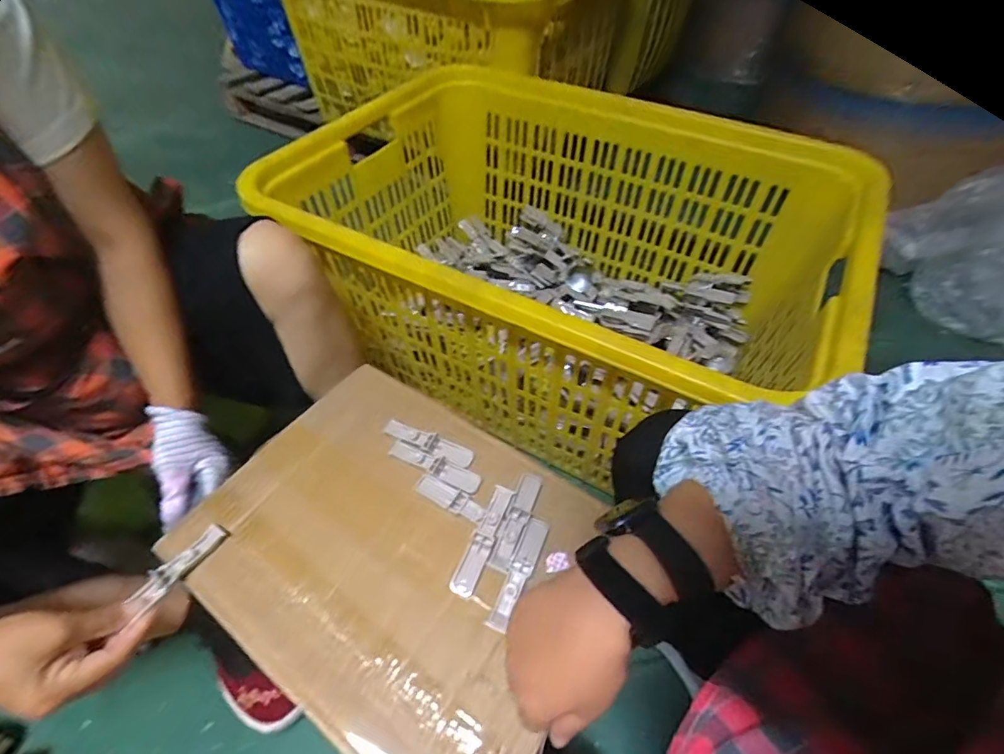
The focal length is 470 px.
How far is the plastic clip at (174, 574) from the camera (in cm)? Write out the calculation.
Opposite edges: (128, 612), (220, 525)
Real span ≈ 11.1 cm
Span in the image = √((220 - 128)² + (612 - 525)²) = 127 px
Distance from the camera = focal length × real span / span in the image = 470 × 11.1 / 127 = 41.1 cm
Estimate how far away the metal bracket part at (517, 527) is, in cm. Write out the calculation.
Opposite edges: (533, 474), (496, 569)
Real span ≈ 9.4 cm
Span in the image = √((533 - 496)² + (569 - 474)²) = 102 px
Distance from the camera = focal length × real span / span in the image = 470 × 9.4 / 102 = 43.3 cm
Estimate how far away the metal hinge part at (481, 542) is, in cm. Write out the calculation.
Opposite edges: (505, 487), (458, 595)
Real span ≈ 10.6 cm
Span in the image = √((505 - 458)² + (595 - 487)²) = 118 px
Distance from the camera = focal length × real span / span in the image = 470 × 10.6 / 118 = 42.2 cm
